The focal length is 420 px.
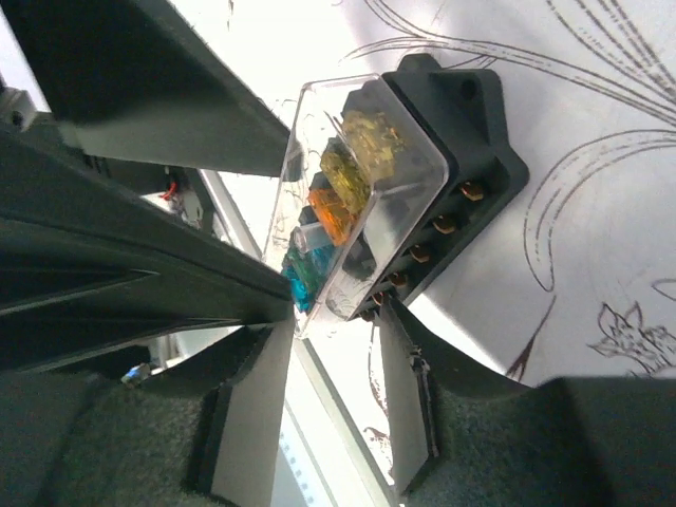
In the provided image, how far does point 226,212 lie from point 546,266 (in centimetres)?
27.9

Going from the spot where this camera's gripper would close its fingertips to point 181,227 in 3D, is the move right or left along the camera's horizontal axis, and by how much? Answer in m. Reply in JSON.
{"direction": "left", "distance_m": 0.027}

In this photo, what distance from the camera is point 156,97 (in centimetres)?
11.8

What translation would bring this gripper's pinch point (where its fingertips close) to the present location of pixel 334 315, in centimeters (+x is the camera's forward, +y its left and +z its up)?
(0.5, -0.3, -0.4)

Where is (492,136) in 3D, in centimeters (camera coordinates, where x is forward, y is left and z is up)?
(10.7, -3.9, 3.1)

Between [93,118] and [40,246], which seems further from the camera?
[93,118]

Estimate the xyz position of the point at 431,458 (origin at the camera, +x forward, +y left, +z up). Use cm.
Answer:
(7.1, -1.5, -3.5)

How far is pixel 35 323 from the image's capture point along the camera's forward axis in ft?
0.315

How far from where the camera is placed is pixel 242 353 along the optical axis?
0.090 meters

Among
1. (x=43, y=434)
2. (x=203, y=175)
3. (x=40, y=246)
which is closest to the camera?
(x=43, y=434)

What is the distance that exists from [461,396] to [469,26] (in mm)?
97

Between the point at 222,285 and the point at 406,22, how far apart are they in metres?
0.098

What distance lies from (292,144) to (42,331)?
0.081 m

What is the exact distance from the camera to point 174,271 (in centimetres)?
8.8

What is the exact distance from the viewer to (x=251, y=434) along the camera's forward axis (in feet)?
0.291

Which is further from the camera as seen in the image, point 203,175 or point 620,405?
point 203,175

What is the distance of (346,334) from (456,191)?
12.8 cm

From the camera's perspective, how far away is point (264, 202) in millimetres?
264

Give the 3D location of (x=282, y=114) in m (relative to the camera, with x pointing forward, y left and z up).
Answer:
(0.212, 0.030, 0.072)

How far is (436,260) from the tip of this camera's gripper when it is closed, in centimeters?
4.4

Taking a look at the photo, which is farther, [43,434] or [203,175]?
[203,175]

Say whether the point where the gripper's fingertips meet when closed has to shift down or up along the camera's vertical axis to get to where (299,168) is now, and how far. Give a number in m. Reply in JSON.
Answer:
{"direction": "up", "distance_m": 0.045}

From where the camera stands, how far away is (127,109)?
4.78 inches

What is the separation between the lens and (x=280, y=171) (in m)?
0.141

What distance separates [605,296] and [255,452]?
9.0 centimetres

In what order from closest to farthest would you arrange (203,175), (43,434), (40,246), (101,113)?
(43,434)
(40,246)
(101,113)
(203,175)

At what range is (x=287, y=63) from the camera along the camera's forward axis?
195 mm
